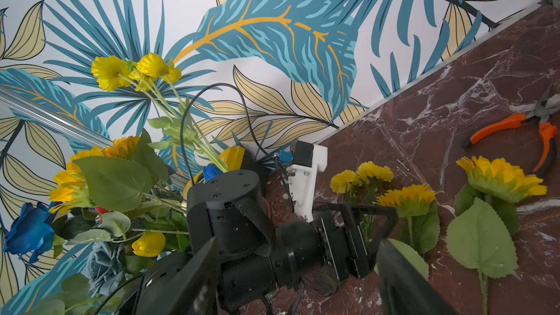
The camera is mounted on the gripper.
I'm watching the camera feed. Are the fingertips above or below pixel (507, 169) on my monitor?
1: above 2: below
2
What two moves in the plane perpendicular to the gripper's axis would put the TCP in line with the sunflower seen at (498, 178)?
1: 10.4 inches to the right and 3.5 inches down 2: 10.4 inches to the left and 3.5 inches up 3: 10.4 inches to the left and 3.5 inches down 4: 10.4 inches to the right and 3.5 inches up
1
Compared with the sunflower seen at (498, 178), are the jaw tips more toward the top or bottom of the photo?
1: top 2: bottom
2
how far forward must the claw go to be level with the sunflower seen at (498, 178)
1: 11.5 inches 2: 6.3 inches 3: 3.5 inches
2
